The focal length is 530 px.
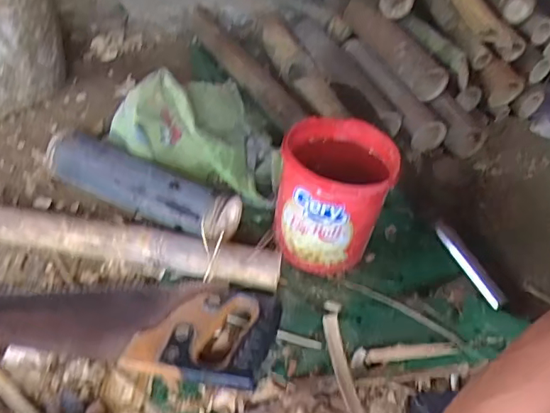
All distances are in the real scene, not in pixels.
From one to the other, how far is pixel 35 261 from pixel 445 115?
2.221 ft

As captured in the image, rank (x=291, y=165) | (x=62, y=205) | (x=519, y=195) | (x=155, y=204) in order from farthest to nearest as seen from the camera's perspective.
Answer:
1. (x=519, y=195)
2. (x=62, y=205)
3. (x=155, y=204)
4. (x=291, y=165)

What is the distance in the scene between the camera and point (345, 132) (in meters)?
0.701

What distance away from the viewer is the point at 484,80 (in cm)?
98.1

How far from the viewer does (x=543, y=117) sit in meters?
1.023

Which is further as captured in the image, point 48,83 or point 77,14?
point 77,14

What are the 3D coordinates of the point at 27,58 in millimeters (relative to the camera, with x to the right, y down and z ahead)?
(-381, -227, 809)

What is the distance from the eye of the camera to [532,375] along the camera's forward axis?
1.166 feet

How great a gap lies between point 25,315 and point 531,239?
68.5 cm

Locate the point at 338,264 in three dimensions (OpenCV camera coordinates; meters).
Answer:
(0.082, 0.075, 0.691)

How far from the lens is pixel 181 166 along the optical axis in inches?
30.69

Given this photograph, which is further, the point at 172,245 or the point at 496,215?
the point at 496,215

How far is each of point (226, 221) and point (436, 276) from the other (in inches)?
11.31

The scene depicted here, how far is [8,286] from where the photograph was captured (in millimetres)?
627

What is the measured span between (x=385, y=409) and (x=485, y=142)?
534mm

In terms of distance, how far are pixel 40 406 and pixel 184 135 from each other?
38.8 centimetres

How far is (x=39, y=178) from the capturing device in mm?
746

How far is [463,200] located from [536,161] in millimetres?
233

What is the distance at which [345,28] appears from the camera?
1.121m

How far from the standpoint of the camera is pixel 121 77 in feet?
3.110

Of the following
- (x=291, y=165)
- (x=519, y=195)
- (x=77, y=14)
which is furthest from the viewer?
(x=77, y=14)

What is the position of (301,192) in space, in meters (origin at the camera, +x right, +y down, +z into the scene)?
(0.031, -0.016, 0.627)

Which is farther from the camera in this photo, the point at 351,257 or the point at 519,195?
the point at 519,195
